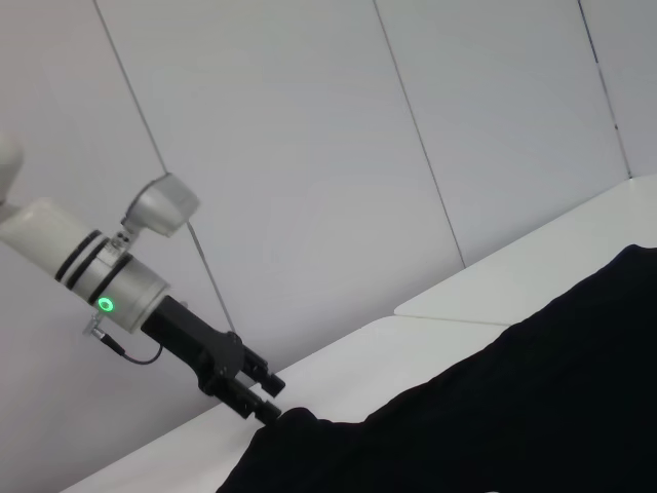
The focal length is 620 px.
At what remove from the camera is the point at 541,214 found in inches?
42.70

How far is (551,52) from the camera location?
1.086 meters

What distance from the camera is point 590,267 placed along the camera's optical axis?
0.771 metres

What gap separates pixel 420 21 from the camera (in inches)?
39.16

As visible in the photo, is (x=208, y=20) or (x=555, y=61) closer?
(x=208, y=20)

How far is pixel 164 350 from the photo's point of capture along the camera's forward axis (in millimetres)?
823

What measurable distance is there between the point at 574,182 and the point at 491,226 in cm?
19.1

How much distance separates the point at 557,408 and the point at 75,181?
2.049 feet

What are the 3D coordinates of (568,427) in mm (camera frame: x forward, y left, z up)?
(445, -166, -127)

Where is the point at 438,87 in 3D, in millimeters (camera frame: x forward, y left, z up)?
(1009, -169, 260)

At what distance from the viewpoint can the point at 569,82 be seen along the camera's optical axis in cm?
110.1

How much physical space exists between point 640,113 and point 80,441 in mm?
1014

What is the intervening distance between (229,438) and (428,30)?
69.6 cm

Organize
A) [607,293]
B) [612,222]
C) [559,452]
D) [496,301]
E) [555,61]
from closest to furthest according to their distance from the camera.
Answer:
1. [559,452]
2. [607,293]
3. [496,301]
4. [612,222]
5. [555,61]

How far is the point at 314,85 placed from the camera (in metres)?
0.926

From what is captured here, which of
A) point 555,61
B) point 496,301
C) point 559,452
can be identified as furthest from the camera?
point 555,61

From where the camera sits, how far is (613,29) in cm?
106.6

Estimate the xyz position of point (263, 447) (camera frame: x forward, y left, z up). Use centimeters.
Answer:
(57.1, 6.5, -18.2)

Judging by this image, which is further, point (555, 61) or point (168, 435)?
point (555, 61)

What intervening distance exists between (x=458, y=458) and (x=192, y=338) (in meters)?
0.257

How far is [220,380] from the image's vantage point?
0.578m

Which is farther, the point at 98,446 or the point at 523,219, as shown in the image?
the point at 523,219

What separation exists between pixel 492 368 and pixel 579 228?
46.9cm
